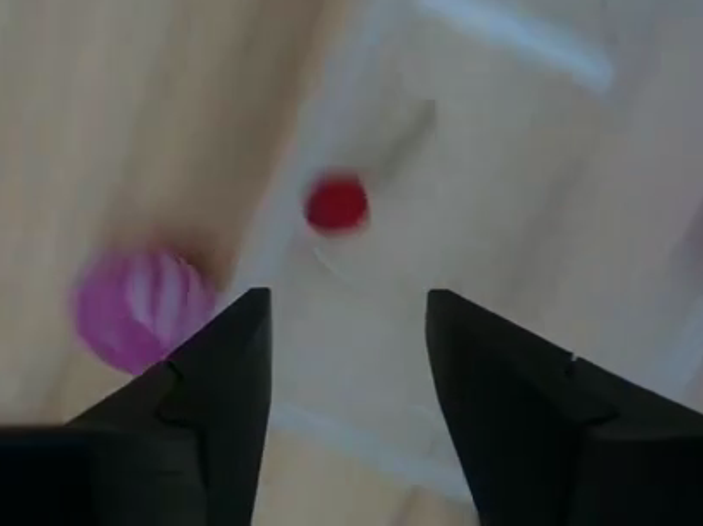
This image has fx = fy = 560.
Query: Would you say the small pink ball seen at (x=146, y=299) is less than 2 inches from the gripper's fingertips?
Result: no
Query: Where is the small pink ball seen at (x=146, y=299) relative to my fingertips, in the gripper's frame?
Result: 2.5 inches left, 1.4 inches down, 2.9 inches forward
